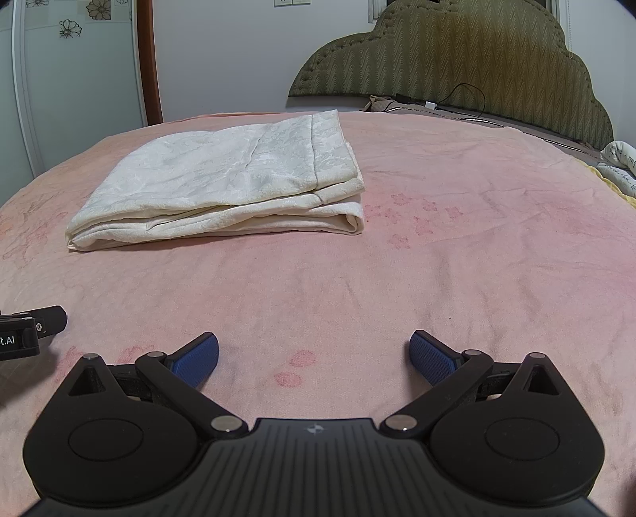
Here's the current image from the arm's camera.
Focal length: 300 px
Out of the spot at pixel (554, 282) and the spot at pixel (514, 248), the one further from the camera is the spot at pixel (514, 248).
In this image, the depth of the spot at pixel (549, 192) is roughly 329 millimeters.
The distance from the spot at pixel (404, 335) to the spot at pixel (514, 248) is 153 millimeters.
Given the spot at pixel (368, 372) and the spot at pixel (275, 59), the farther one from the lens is the spot at pixel (275, 59).
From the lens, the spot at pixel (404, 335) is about 164 millimeters away.
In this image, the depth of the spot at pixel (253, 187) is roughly 236 millimeters.
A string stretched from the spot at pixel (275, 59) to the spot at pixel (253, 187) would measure 1321 millimeters.
